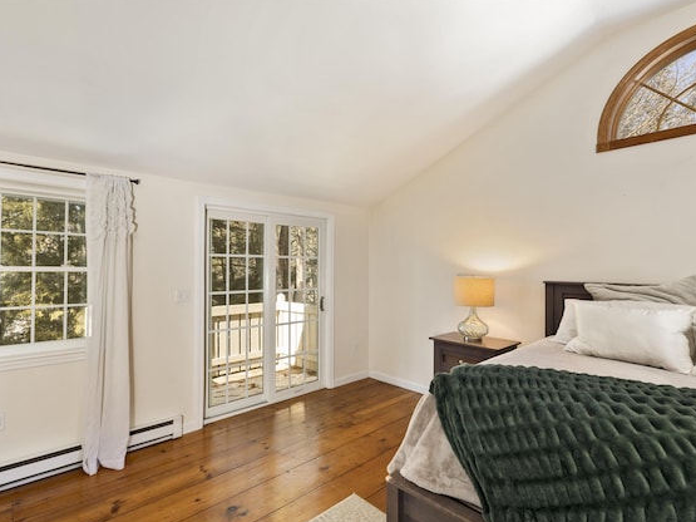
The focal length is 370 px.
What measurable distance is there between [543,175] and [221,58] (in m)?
2.66

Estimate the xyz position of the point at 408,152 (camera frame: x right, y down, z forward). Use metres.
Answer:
(0.57, -1.04, 3.53)

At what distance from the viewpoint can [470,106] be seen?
3.14 metres

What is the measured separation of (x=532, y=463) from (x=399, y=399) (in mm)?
2702

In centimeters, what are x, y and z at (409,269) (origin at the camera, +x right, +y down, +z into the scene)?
(68, 9, 410)

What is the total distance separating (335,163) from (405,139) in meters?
0.67

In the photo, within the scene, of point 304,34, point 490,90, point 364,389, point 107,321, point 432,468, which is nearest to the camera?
point 432,468

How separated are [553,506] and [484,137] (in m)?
3.18

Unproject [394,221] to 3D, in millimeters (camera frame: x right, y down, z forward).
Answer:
(533, -456, 4260)

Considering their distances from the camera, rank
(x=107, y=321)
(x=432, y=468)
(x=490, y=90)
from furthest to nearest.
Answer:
(x=490, y=90), (x=107, y=321), (x=432, y=468)

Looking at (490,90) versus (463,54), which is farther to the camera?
(490,90)

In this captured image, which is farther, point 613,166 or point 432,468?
point 613,166

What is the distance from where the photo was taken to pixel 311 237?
3992 mm

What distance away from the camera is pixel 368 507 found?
203 cm

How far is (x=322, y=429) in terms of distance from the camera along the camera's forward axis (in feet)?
9.85

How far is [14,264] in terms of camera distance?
2324mm

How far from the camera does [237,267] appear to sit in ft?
11.0

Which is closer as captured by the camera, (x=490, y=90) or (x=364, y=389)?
(x=490, y=90)

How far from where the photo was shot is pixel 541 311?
3148 mm

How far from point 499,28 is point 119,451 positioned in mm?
3778

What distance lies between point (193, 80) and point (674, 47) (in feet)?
10.8

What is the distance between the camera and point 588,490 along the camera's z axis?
1.02 m

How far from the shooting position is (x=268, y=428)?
3.02m
